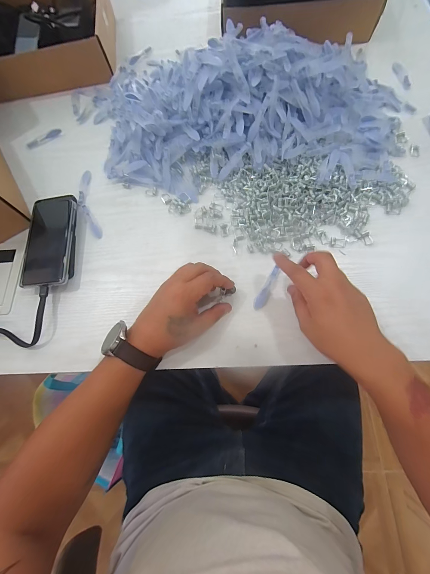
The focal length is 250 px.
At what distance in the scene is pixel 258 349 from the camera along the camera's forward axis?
362mm

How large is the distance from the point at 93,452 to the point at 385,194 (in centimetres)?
56.4

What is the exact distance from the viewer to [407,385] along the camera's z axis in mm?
264

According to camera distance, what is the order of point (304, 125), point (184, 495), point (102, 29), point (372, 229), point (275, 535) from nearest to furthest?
1. point (275, 535)
2. point (184, 495)
3. point (372, 229)
4. point (304, 125)
5. point (102, 29)

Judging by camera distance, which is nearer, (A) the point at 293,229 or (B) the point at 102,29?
(A) the point at 293,229

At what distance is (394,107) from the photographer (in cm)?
48.0

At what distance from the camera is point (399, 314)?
36.6cm

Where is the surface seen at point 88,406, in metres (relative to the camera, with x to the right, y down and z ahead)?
(-0.148, 0.140, 0.292)

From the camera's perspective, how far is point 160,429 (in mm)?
454

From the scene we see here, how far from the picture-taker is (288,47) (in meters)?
0.436

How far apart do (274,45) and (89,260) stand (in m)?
0.485

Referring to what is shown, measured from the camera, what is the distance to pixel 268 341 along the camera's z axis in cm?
36.5

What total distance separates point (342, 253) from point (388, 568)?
1.102 meters

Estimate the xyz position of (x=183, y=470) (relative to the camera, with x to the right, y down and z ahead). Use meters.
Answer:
(-0.054, 0.311, 0.422)

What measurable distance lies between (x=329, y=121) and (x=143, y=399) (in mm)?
618

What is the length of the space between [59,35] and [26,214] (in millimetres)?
449

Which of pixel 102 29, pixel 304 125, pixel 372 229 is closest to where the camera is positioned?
pixel 372 229

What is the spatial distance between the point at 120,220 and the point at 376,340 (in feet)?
1.398

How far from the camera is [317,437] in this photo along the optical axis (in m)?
0.452

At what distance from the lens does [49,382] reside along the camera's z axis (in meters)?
0.740

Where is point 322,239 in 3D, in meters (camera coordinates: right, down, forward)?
(0.174, -0.077, 0.404)

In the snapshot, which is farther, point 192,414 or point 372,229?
point 192,414

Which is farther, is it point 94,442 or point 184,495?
point 184,495
